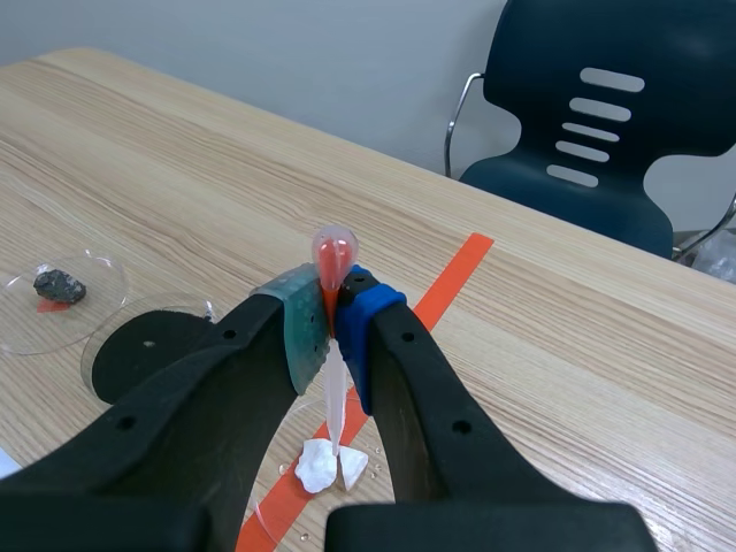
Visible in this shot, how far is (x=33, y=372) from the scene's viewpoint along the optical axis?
28.0 cm

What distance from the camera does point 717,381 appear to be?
298 millimetres

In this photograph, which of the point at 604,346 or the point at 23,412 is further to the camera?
the point at 604,346

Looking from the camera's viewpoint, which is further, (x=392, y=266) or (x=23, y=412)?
(x=392, y=266)

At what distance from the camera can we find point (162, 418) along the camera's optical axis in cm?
6.0

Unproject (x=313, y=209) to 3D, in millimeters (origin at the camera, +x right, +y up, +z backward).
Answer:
(-56, 57, -406)

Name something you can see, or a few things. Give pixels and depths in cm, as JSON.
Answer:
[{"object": "dropper", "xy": [334, 259], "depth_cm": 11.4}, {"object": "mineral", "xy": [328, 466], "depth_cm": 23.6}, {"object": "dish", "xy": [267, 506], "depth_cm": 23.0}]

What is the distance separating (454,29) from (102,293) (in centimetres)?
84.7

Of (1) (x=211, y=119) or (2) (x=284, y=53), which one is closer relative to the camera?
(1) (x=211, y=119)

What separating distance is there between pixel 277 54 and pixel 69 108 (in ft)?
1.900

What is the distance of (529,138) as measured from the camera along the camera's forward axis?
3.077 feet

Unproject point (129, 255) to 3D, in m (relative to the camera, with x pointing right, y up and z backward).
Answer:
(-0.197, 0.014, -0.357)

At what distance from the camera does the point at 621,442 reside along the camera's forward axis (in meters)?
0.266

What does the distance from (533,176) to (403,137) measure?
328 mm

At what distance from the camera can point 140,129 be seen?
0.494 m

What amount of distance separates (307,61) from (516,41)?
45.9 cm

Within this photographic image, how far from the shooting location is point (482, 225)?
39.9 cm

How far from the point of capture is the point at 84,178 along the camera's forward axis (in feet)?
1.398
